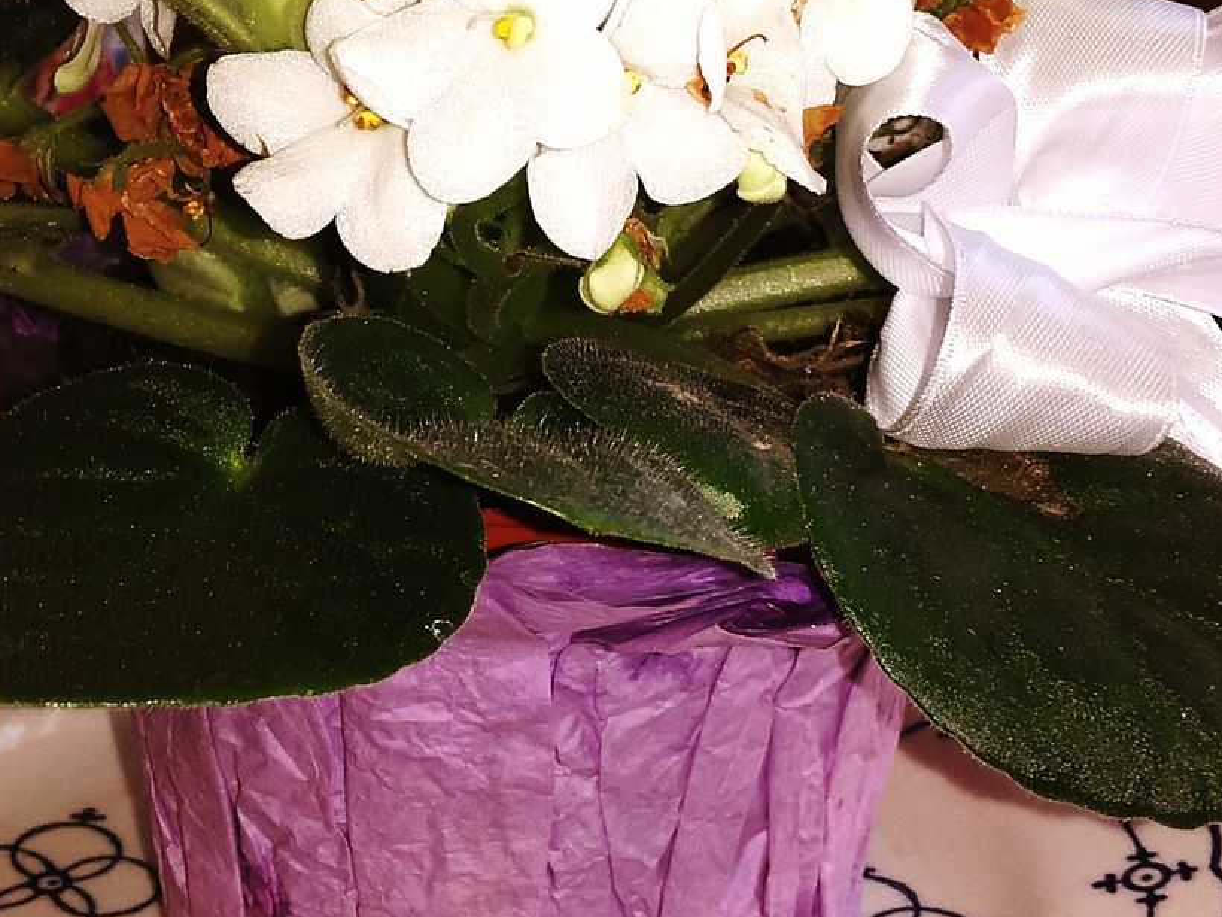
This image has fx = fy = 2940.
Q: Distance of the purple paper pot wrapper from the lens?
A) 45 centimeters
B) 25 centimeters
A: A
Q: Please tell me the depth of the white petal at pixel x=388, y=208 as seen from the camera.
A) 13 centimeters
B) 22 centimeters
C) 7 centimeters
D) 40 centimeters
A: D
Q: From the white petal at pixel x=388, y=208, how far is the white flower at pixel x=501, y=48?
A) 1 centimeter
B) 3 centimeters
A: B
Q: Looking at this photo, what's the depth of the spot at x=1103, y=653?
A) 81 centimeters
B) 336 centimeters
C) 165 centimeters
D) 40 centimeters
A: D
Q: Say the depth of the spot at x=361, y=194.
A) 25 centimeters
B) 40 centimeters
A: B
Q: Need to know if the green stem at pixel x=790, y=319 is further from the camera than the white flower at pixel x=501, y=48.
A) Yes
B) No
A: A
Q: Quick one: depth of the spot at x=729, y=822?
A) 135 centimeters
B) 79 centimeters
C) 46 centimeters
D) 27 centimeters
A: C
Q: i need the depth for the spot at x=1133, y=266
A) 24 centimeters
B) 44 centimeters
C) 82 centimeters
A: B
